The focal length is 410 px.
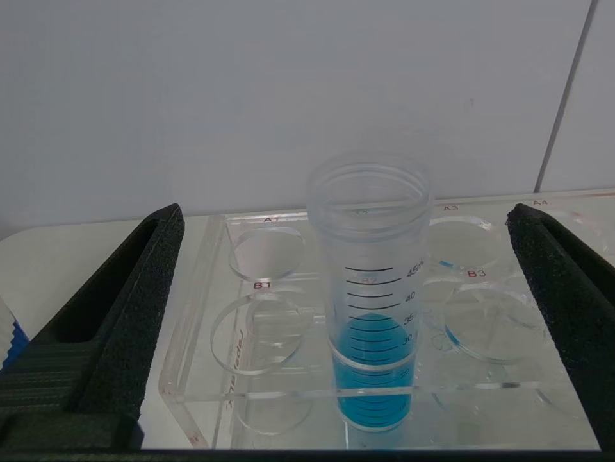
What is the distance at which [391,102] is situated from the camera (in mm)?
246

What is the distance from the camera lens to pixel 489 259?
0.231 metres

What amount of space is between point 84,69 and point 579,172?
0.319 meters

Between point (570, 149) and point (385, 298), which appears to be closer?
point (385, 298)

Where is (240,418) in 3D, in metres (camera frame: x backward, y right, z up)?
(-0.188, -0.030, -0.085)

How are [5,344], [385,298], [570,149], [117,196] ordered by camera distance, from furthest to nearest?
[117,196]
[570,149]
[5,344]
[385,298]

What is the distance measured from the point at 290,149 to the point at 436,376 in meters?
0.162

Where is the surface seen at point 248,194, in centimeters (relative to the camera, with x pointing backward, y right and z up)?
(-29.8, -4.2, 2.7)

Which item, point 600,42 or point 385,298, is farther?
point 600,42

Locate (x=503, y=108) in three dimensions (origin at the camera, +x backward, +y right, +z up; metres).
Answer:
(-0.244, 0.117, 0.073)

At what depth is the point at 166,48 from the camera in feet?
0.749

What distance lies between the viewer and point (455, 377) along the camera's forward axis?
7.21 inches

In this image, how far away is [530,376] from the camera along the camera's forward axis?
0.181 metres

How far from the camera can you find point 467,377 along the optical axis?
18.3cm

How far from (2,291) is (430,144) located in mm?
298

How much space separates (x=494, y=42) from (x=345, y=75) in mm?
82

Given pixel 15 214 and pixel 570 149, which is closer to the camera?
pixel 570 149

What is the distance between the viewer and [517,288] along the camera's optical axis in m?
0.213

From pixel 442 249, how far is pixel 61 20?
246 millimetres

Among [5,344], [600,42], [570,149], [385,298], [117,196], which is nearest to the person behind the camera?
[385,298]

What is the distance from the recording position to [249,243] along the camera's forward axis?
0.283m

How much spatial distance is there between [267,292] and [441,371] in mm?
106

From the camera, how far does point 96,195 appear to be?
0.991 feet
